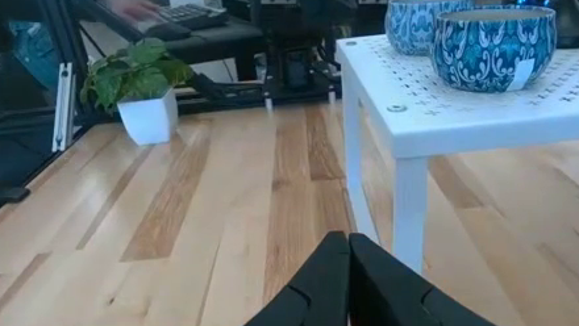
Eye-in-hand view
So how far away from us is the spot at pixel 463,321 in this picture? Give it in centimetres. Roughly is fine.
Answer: around 6 cm
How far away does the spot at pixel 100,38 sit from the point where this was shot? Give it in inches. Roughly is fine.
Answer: around 28 in
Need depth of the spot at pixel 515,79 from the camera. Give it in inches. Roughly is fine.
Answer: around 8 in
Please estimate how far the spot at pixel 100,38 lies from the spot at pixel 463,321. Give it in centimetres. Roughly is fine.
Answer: around 75 cm
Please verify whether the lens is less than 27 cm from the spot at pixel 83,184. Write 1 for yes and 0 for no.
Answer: 0
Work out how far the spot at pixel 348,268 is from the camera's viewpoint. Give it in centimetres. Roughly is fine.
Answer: around 8 cm
